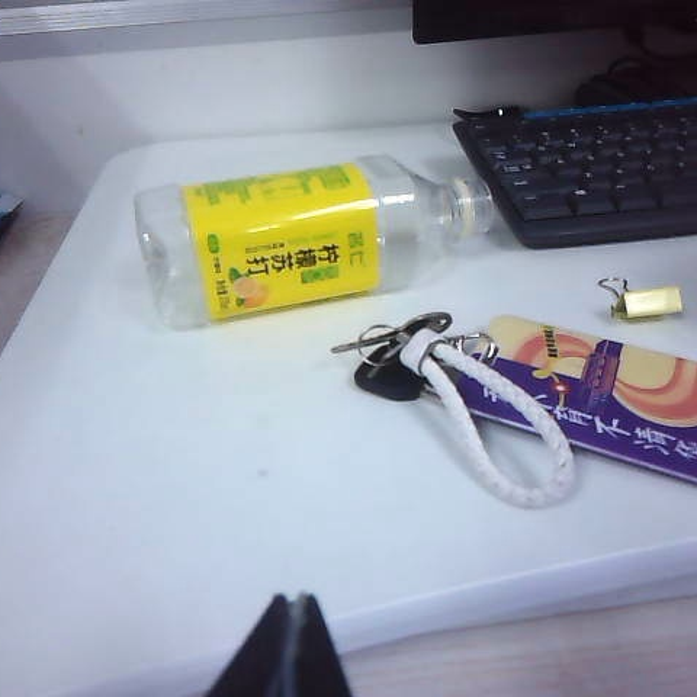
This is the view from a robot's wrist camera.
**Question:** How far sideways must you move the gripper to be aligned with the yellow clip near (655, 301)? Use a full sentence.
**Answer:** Relative to the jaws, the side-to-side position of the yellow clip near (655, 301) is 0.141 m to the right.

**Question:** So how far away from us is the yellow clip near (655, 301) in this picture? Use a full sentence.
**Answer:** Judging by eye, the yellow clip near (655, 301) is 0.302 m from the camera.

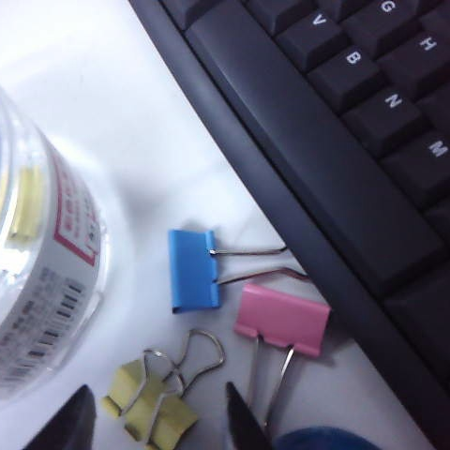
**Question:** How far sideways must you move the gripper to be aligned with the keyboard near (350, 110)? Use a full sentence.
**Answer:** Relative to the jaws, the side-to-side position of the keyboard near (350, 110) is 0.053 m to the right.

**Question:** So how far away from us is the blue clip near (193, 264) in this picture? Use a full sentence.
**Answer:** Judging by eye, the blue clip near (193, 264) is 0.135 m from the camera.

